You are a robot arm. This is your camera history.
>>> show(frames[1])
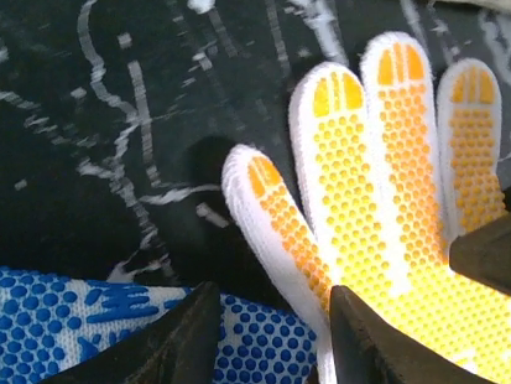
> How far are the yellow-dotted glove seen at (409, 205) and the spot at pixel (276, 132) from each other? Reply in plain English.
Roughly 5.7 cm.
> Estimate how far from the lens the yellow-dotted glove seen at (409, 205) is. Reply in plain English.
The camera is 17.5 cm from the yellow-dotted glove seen at (409, 205).
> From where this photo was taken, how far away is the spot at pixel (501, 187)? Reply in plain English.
It's roughly 19.5 cm from the lens.
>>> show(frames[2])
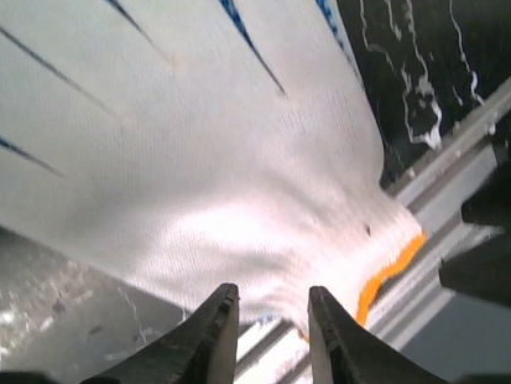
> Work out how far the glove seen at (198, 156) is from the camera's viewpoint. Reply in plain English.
19.0 cm from the camera.
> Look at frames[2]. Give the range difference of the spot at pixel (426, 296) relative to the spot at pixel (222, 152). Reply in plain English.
It's 9.2 cm farther away.
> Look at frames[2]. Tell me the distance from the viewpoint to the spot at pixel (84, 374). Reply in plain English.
The camera is 19.9 cm from the spot at pixel (84, 374).
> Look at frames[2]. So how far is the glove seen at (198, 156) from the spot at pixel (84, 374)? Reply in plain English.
Somewhere around 10.3 cm.
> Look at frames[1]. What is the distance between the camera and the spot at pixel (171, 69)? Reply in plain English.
Around 14.9 cm.
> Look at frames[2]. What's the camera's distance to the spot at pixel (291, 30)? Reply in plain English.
Somewhere near 19.3 cm.
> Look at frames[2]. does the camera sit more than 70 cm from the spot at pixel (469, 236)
No
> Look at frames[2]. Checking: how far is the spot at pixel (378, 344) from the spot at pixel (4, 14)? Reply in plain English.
That's roughly 14.9 cm.
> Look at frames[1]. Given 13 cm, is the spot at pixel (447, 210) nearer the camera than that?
No
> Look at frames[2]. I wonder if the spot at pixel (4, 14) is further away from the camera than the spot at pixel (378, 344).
Yes
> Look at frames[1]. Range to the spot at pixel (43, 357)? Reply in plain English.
Approximately 12.2 cm.
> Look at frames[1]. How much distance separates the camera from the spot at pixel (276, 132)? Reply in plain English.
The spot at pixel (276, 132) sits about 16.1 cm away.
